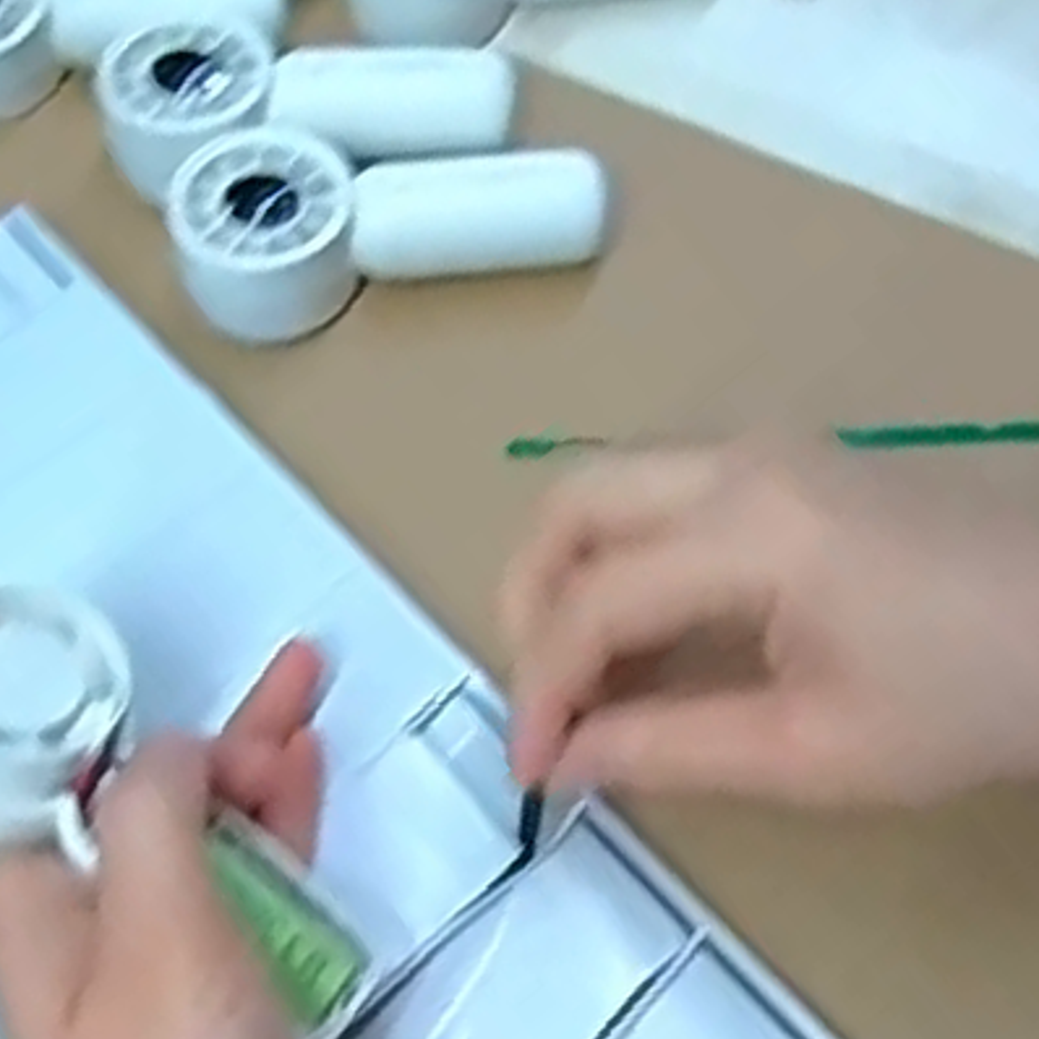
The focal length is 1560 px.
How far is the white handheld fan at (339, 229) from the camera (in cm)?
41.8
